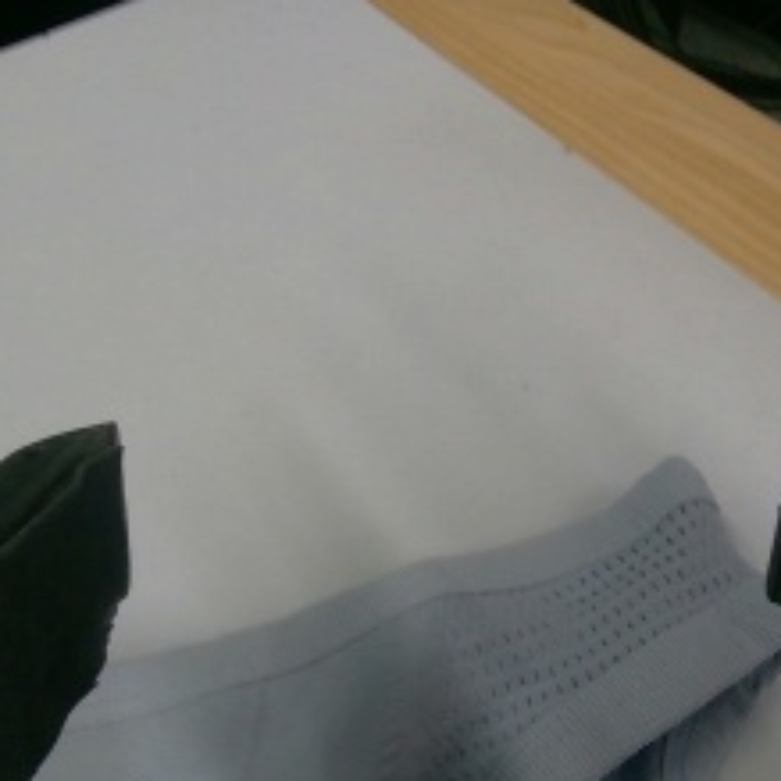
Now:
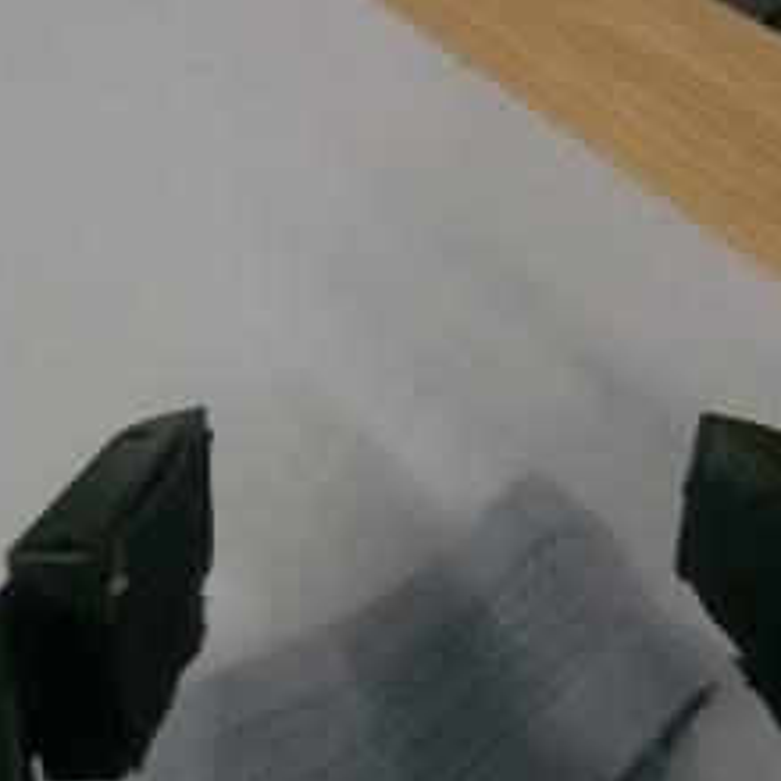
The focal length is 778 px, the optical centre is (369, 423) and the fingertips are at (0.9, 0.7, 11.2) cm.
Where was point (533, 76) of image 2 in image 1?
[619, 166]
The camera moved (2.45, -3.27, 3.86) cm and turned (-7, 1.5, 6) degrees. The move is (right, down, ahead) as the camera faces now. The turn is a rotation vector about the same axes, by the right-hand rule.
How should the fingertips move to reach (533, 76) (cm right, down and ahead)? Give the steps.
Same point in image 1: (619, 166)
Lens distortion: small
Corrected for the turn = (619, 166) rotated by (7, -1.5, -6) degrees = (575, 33)
Disparity in y = 33 - 76 = -43 px
Pixels from centre = 33 - 423 = -390 px
Depth = (focal length * move down - pixels from centre * move ahead) / disparity = (778 * (-3.27) - (-390) * 3.86) / (-43) = (-2544.06 - (-1505.4)) / (-43) = -1038.66 / (-43) = 24.2 cm
Right of the camera = (x - centre x) * depth / focal length = (533 - 369) * 24.2 / 778 = 5.1 cm
Down from the camera = (y - centre y) * depth / focal length = (76 - 423) * 24.2 / 778 = -10.8 cm
Offset = (right, down, depth) - fingertips = (5.1, -10.8, 24.2) - (0.9, 0.7, 11.2) = (4.2, -11.5, 13.0) cm
Between the fingers? no
